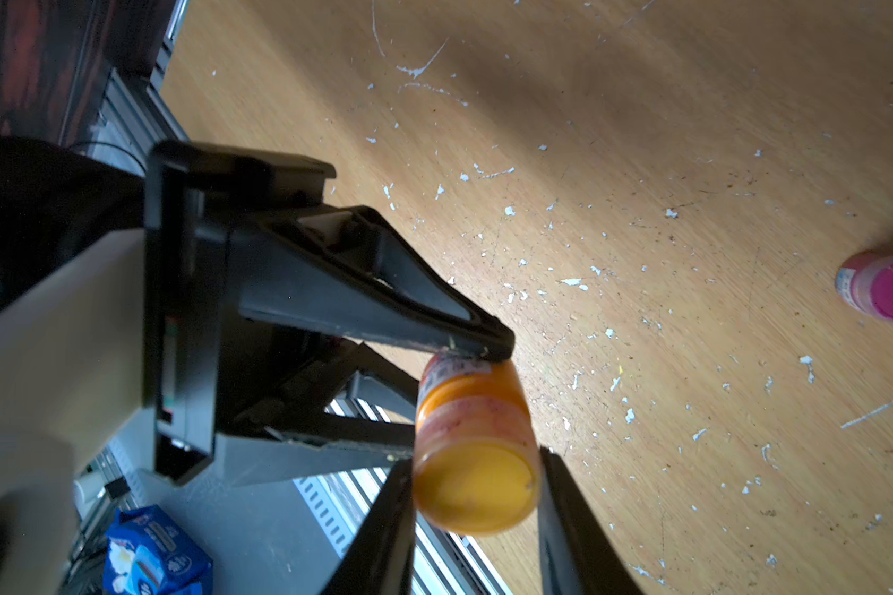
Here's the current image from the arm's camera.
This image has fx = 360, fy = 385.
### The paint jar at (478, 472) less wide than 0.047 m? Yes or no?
yes

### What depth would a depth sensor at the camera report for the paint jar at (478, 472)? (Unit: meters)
around 0.08 m

